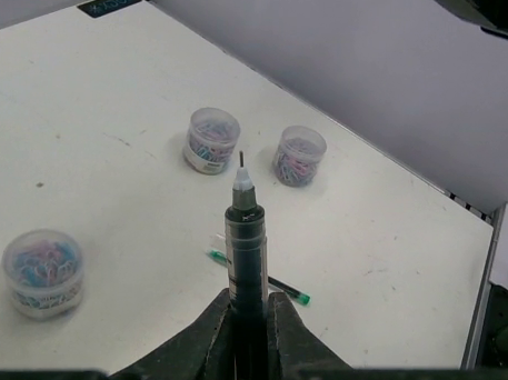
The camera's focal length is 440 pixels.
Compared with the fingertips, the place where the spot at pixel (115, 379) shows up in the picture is lower.
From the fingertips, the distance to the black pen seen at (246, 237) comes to 53 mm.
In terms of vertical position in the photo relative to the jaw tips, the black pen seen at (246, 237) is further up.
